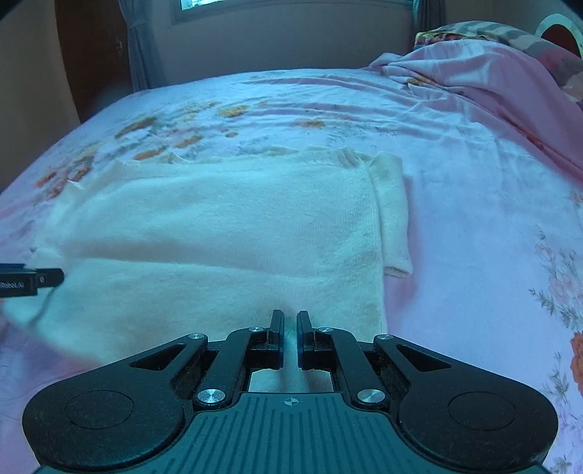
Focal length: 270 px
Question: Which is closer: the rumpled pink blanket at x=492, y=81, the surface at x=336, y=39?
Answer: The rumpled pink blanket at x=492, y=81.

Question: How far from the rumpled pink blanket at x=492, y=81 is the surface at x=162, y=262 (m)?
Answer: 0.67 m.

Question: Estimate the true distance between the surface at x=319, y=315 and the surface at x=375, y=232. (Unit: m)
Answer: 0.09 m.

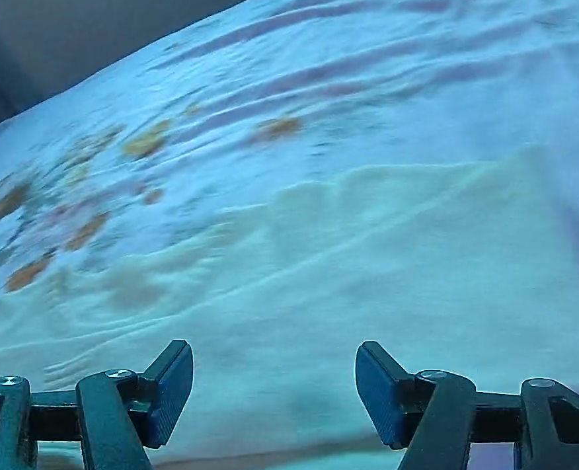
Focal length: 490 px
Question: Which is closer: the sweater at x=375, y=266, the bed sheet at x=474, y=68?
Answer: The sweater.

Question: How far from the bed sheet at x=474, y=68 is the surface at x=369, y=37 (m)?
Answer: 0.17 m.

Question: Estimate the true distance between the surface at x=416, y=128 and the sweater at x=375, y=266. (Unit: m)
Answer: 0.13 m.

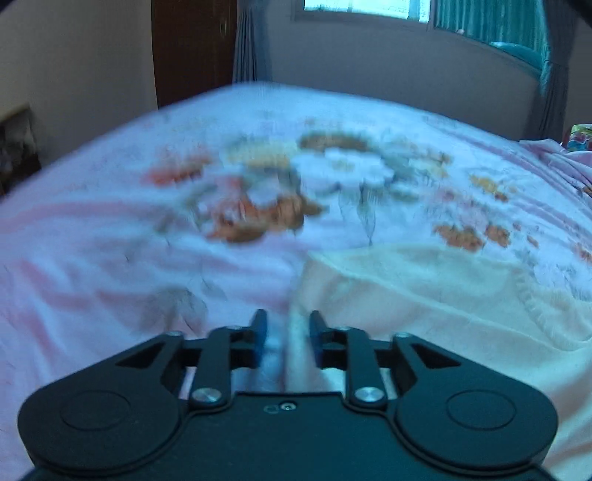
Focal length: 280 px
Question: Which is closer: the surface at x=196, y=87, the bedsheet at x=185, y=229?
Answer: The bedsheet at x=185, y=229.

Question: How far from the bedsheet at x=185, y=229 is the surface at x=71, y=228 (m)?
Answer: 0.15 m.

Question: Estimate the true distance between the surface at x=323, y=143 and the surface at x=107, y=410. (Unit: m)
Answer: 0.44 m.

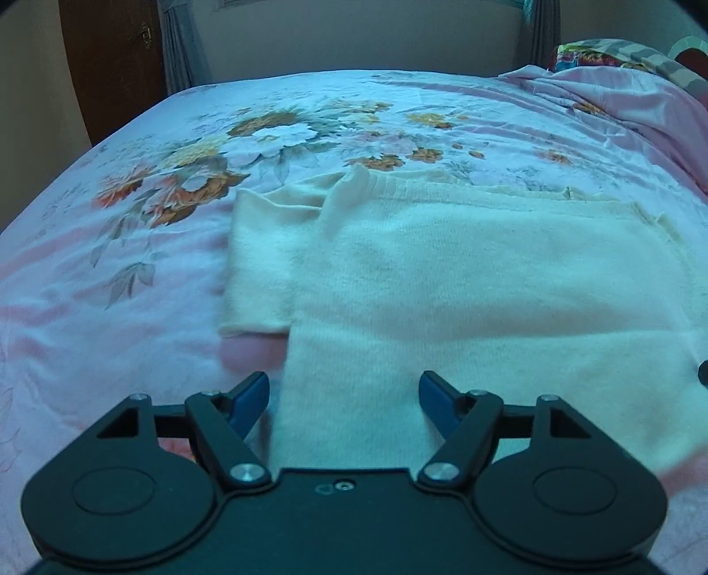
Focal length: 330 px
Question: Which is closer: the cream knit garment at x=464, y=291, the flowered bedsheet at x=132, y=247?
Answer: The cream knit garment.

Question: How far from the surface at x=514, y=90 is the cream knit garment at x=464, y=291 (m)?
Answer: 0.84 m.

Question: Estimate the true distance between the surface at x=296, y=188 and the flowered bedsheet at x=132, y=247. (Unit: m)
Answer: 0.17 m.

